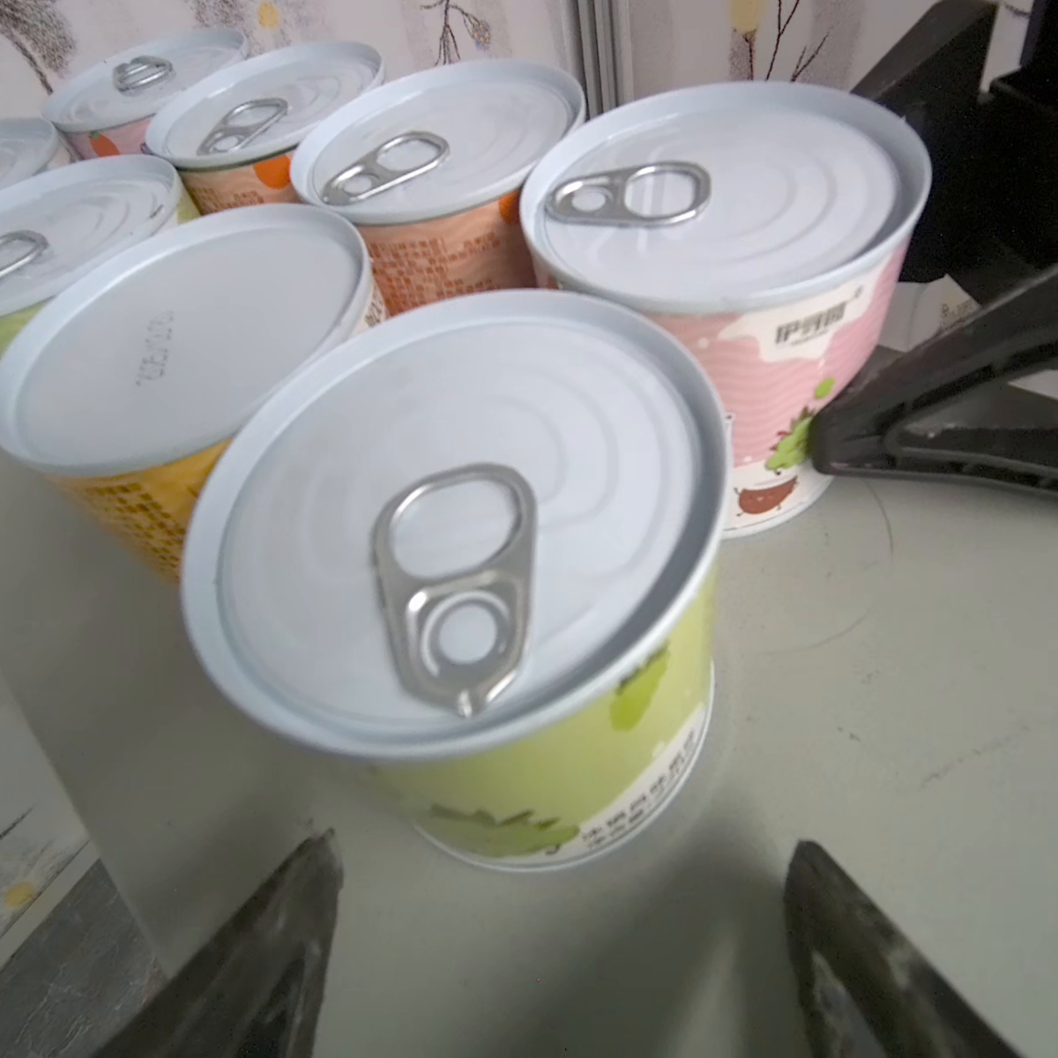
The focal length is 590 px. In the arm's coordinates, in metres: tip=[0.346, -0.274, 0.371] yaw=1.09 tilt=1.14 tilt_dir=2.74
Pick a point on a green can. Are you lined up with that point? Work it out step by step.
Green can: at (448, 597)
Going straight down, the gripper lands at: (553, 863)
Offset right in the picture ≈ -0.005 m
Offset up in the picture ≈ 0.019 m
Picture right, in the arm's axes = (cos(yaw), sin(yaw)) = (cos(1.09), sin(1.09)) = (0.462, 0.887)
Picture up, in the arm's axes = (-sin(yaw), cos(yaw)) = (-0.887, 0.462)
Move = offset right · picture right + offset up · picture up = -0.005 · (0.462, 0.887) + 0.019 · (-0.887, 0.462) = (-0.019, 0.004) m
Target = tip + move = (0.346, -0.274) + (-0.019, 0.004) = (0.327, -0.270) m
Distance to move = √((-0.019)² + 0.004²) = 0.019 m
Lined up (within 0.02 m)? 0.019 < 0.02, so yes
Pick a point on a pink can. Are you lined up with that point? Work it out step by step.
Pink can: at (725, 207)
Going straight down, the gripper lands at: (553, 863)
Offset right in the picture ≈ 0.040 m
Offset up in the picture ≈ 0.096 m
Picture right, in the arm's axes = (cos(yaw), sin(yaw)) = (cos(1.09), sin(1.09)) = (0.462, 0.887)
Picture up, in the arm's axes = (-sin(yaw), cos(yaw)) = (-0.887, 0.462)
Move = offset right · picture right + offset up · picture up = 0.040 · (0.462, 0.887) + 0.096 · (-0.887, 0.462) = (-0.067, 0.080) m
Target = tip + move = (0.346, -0.274) + (-0.067, 0.080) = (0.279, -0.194) m
Distance to move = √((-0.067)² + 0.080²) = 0.104 m
Lined up (within 0.02 m)? 0.104 ≥ 0.02, so no
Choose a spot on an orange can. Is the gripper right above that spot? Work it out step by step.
Orange can: at (419, 160)
Going straight down, the gripper lands at: (553, 863)
Offset right in the picture ≈ -0.026 m
Offset up in the picture ≈ 0.136 m
Picture right, in the arm's axes = (cos(yaw), sin(yaw)) = (cos(1.09), sin(1.09)) = (0.462, 0.887)
Picture up, in the arm's axes = (-sin(yaw), cos(yaw)) = (-0.887, 0.462)
Move = offset right · picture right + offset up · picture up = -0.026 · (0.462, 0.887) + 0.136 · (-0.887, 0.462) = (-0.133, 0.040) m
Target = tip + move = (0.346, -0.274) + (-0.133, 0.040) = (0.213, -0.234) m
Distance to move = √((-0.133)² + 0.040²) = 0.139 m
Lined up (within 0.02 m)? 0.139 ≥ 0.02, so no
